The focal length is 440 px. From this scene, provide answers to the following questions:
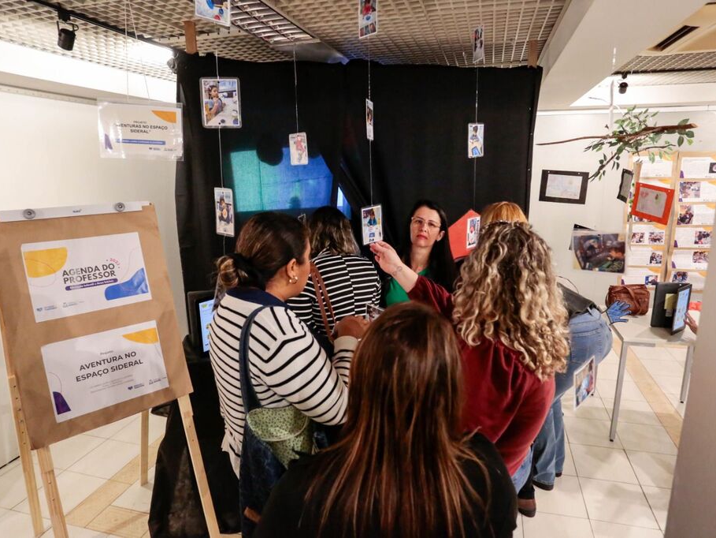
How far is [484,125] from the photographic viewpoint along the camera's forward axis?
9.02ft

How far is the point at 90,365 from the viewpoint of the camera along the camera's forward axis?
1687mm

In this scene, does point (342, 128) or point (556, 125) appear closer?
point (342, 128)

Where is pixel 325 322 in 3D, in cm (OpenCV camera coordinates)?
(-14, 22, 187)

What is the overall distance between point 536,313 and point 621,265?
1817 mm

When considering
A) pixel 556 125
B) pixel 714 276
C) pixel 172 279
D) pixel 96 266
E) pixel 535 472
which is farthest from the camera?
pixel 556 125

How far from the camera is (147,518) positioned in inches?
91.3

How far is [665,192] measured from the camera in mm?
2461

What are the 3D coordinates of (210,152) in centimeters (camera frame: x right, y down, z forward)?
(-91, -72, 275)

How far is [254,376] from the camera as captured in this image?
48.4 inches

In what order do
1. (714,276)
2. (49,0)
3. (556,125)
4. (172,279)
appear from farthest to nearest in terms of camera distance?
(556,125)
(172,279)
(49,0)
(714,276)

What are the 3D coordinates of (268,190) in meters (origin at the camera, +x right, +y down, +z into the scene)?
(-0.58, -0.51, 2.87)

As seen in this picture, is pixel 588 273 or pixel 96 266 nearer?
pixel 96 266

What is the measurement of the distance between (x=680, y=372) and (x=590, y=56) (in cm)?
303

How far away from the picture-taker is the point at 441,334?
0.87 metres

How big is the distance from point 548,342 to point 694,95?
15.0ft

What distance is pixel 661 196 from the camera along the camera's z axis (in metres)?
2.50

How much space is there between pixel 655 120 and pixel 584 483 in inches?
163

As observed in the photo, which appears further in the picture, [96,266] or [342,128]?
[342,128]

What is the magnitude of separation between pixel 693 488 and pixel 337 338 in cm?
102

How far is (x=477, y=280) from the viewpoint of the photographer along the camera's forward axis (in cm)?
142

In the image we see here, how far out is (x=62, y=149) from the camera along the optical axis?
2987 mm

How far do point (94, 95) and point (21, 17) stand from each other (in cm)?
87
